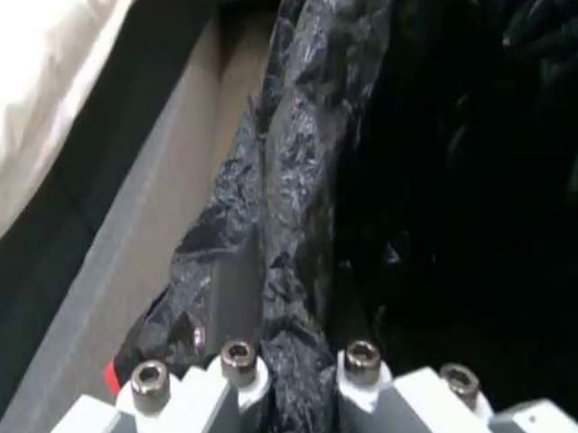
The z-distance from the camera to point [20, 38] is 353mm.
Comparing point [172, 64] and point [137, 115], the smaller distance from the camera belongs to point [137, 115].
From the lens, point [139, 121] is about 584mm away.
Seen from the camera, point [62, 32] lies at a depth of 400mm.
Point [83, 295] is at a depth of 446mm.
